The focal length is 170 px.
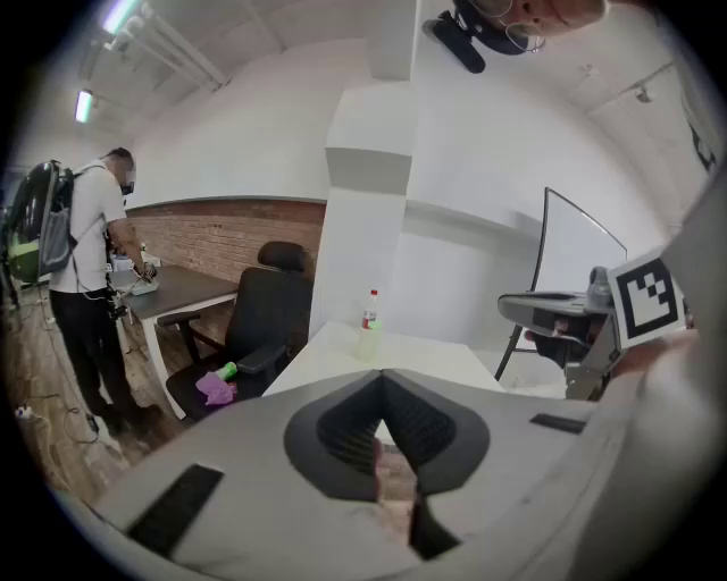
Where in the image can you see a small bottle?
(370, 320)

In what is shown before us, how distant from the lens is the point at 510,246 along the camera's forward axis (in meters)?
0.90

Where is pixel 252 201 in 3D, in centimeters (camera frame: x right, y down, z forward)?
(-83.4, -63.1, 104.4)

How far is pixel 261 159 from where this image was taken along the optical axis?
2.828ft

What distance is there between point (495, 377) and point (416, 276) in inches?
28.47

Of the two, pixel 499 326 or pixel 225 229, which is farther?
pixel 225 229

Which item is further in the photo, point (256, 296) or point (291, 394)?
point (256, 296)

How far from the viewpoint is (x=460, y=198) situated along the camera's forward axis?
75.9 cm

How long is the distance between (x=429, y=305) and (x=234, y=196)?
1.51 metres

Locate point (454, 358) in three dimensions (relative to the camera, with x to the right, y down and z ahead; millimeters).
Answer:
(403, 324, 698)

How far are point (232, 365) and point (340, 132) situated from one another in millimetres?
1234

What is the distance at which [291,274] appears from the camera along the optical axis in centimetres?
106.6

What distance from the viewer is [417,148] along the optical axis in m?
0.74

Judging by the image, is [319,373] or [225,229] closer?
[319,373]

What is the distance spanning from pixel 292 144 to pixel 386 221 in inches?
31.43

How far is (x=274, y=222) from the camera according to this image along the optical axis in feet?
3.48

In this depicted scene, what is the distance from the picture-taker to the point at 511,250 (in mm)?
901

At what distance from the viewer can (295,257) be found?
0.99 meters
